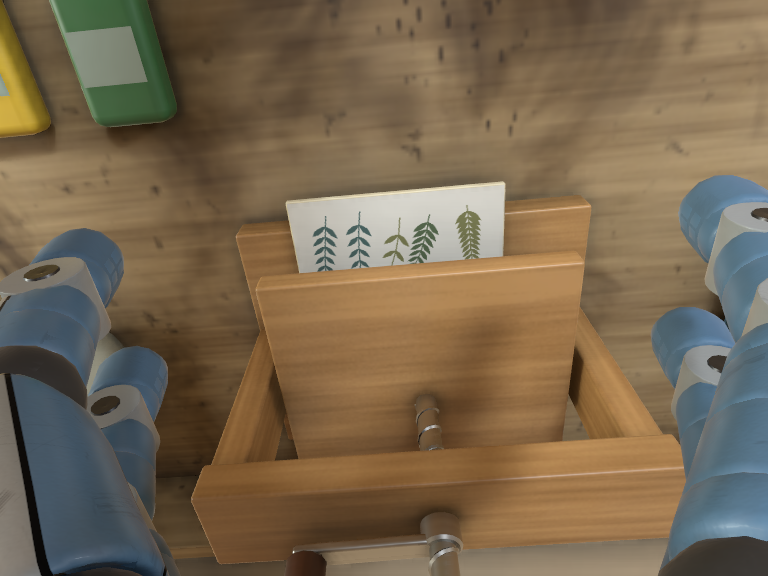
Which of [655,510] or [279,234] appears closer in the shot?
[655,510]

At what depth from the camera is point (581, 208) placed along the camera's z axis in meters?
0.300

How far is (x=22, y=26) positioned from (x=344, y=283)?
0.223 meters

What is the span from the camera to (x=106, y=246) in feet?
0.400

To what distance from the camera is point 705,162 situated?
306 millimetres

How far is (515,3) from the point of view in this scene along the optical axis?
0.862ft

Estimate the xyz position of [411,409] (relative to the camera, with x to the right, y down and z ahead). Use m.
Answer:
(0.017, 0.073, 0.298)

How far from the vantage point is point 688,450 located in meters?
0.102

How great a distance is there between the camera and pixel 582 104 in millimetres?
288

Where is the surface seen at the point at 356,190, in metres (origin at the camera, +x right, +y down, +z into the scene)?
(-0.017, -0.062, 0.314)

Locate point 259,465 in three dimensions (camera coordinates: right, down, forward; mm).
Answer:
(-58, 83, 232)

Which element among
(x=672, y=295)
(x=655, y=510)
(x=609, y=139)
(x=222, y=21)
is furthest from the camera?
(x=672, y=295)

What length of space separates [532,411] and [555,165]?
0.498 ft

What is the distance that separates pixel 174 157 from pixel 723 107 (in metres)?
0.328

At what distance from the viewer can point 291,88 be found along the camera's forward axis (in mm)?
283

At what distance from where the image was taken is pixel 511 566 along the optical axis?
1.293 feet

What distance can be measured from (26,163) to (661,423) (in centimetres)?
50.5

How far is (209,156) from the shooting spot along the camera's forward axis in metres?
0.302

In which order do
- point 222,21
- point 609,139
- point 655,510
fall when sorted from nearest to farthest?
point 655,510 < point 222,21 < point 609,139

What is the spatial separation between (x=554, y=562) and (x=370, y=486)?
0.262 m

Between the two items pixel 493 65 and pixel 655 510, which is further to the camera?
pixel 493 65

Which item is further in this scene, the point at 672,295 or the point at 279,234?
the point at 672,295

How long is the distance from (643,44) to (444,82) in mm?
110
